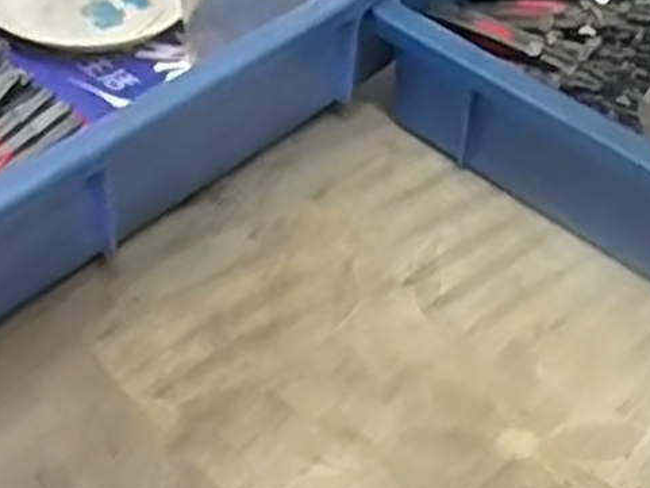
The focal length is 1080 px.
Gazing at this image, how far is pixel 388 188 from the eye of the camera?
20.67 inches

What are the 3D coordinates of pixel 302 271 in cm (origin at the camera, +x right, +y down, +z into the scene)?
(-1.0, 1.2, 48.6)

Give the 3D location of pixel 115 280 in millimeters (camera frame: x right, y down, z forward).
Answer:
(-88, 15, 467)

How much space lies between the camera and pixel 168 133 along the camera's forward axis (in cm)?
44.1

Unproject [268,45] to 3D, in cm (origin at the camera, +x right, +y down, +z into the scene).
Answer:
(-2.4, -8.4, 45.7)

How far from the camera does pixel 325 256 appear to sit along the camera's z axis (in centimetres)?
49.3

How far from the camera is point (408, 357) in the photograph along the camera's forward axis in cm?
45.3

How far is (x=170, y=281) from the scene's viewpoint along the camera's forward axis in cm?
47.3

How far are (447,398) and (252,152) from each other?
15.9 cm

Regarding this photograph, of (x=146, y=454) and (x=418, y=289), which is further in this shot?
(x=418, y=289)

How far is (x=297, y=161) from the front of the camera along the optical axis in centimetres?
53.5

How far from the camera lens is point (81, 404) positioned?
16.81 inches

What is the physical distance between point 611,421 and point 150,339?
193 mm

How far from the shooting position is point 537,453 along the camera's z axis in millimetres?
424

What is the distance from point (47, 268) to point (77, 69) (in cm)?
16.1

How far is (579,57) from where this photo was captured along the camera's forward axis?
0.47 metres

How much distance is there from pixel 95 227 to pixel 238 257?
6.9 centimetres

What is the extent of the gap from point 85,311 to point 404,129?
194 millimetres

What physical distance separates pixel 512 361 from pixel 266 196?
143 millimetres

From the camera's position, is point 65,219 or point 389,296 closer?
point 65,219
